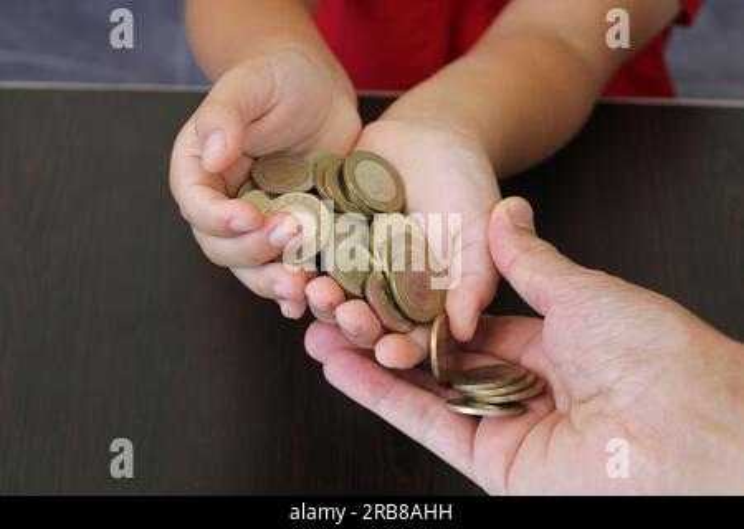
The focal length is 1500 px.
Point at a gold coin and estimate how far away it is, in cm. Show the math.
Pixel: (483, 409)
Edge pixels: (447, 405), (523, 412)
Size in pixels = √((523 − 447)² + (412 − 405)²) = 76 px
Real size ≈ 2.5 cm
Depth = focal length × real size ÷ size in pixels = 1500 × 2.5 ÷ 76 = 49.3 cm
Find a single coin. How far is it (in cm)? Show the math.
Pixel: (349, 253)
Edge pixels: (348, 214), (349, 295)
Size in pixels = √((349 − 348)² + (295 − 214)²) = 81 px
Real size ≈ 2.8 cm
Depth = focal length × real size ÷ size in pixels = 1500 × 2.8 ÷ 81 = 51.9 cm
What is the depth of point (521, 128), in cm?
61.0
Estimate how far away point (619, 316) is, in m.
0.479
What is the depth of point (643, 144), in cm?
62.2
